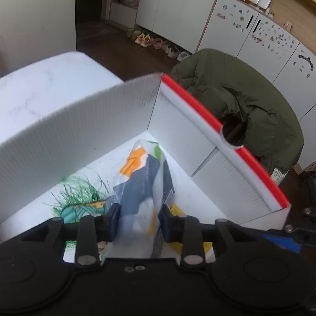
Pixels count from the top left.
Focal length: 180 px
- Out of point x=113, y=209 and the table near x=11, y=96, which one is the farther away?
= table near x=11, y=96
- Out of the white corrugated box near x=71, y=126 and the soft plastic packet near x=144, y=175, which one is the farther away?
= white corrugated box
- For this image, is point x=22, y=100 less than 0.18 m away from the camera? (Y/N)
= N
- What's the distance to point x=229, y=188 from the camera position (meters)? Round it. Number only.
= 0.21
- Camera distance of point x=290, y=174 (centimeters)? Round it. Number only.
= 140
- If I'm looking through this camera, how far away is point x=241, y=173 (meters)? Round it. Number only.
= 0.18
